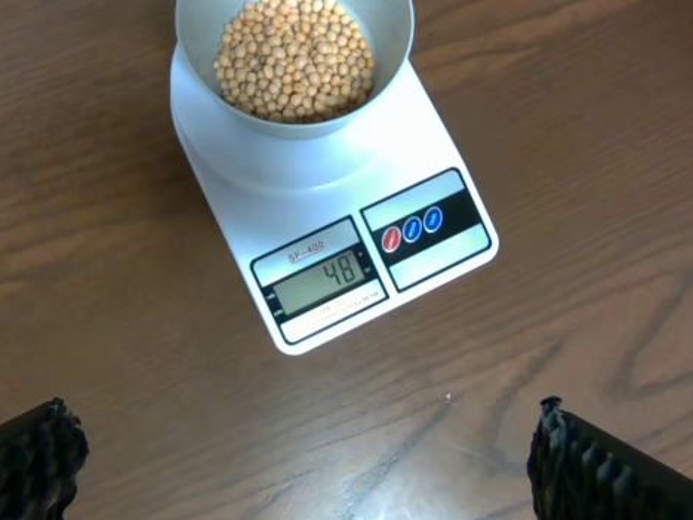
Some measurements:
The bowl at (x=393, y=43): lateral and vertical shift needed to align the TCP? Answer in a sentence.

Shift 1.8 in right and 2.6 in up.

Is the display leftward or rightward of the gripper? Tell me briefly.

My answer: right.

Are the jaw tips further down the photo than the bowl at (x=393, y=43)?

Yes.

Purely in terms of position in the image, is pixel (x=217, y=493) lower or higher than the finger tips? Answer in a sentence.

In the image, pixel (x=217, y=493) appears lower than the finger tips.

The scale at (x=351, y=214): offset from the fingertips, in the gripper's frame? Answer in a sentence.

It's 1.0 in right, 1.0 in down and 8.0 in forward.

